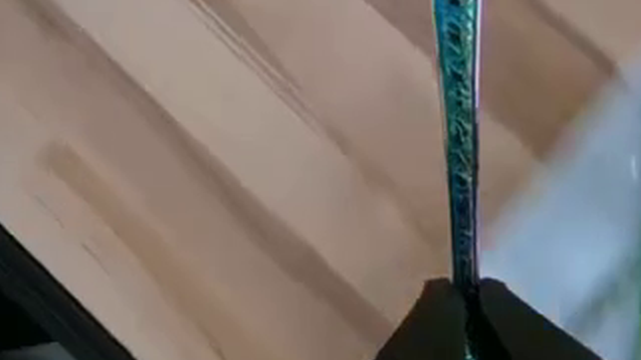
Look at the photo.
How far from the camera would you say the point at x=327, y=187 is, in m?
It's 0.263 metres away.
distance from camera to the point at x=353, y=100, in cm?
The camera is 25.6 centimetres from the point at x=353, y=100.
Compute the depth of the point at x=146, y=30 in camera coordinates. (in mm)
Roughly 283 millimetres from the viewpoint.
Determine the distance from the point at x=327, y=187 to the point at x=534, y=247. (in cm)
Best guess: 8.5 centimetres.
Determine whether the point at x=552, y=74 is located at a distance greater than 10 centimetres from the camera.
Yes
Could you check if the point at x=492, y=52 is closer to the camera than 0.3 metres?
Yes
